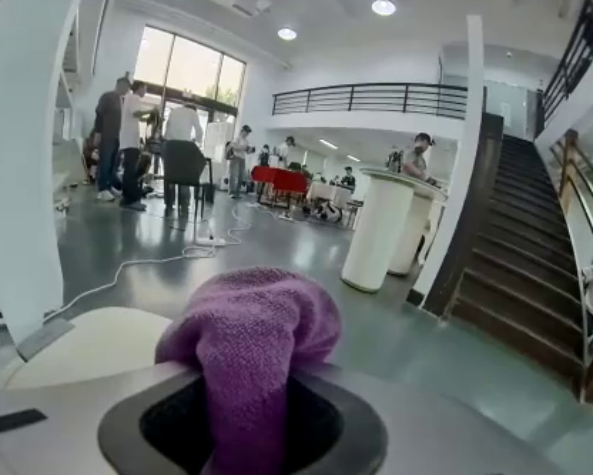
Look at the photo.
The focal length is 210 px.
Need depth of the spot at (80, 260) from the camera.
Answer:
Approximately 844 mm.
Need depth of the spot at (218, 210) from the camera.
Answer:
Approximately 2947 mm.
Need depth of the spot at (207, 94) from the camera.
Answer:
Approximately 5551 mm.
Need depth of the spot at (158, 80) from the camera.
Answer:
Approximately 4367 mm.
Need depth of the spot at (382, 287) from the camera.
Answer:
Approximately 1581 mm.
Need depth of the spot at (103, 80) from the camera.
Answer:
Approximately 3227 mm.
